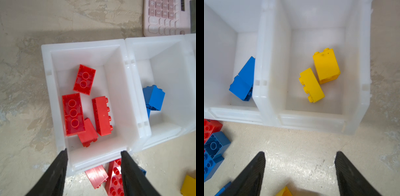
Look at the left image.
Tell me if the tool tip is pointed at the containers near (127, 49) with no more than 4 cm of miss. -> No.
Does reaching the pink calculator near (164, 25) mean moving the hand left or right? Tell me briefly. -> That's right.
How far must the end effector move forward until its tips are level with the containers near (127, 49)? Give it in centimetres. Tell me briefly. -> Looks like 11.7 cm.
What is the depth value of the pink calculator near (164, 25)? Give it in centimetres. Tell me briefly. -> Roughly 27.1 cm from the viewpoint.
